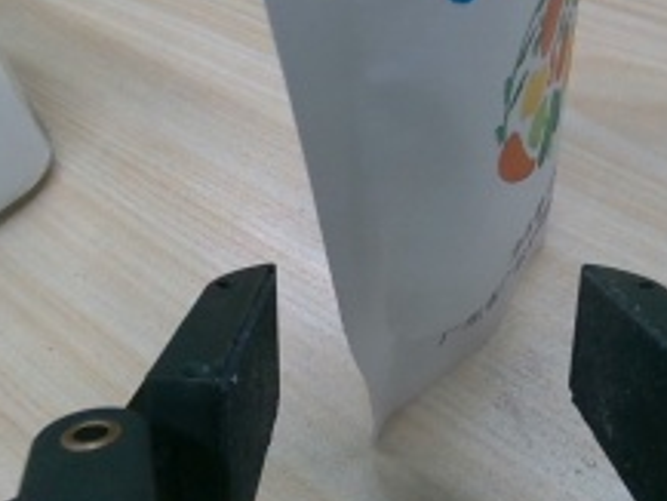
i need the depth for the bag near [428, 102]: About 7.8 cm.
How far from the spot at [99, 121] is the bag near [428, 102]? About 15.9 cm.
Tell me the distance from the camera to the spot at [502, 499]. About 12.9 cm.
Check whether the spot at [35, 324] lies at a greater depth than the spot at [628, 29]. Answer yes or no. No.
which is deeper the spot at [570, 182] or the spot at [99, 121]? The spot at [99, 121].
